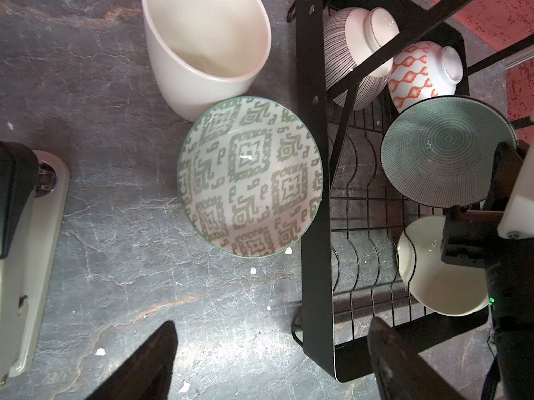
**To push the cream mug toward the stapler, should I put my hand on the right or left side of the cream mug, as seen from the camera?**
right

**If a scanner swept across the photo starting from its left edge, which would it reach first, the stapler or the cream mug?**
the stapler

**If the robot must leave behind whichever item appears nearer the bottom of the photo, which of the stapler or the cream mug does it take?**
the cream mug

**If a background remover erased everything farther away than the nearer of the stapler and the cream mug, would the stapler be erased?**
no

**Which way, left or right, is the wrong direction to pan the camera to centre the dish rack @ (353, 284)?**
left

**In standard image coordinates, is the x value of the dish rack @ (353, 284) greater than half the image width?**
yes

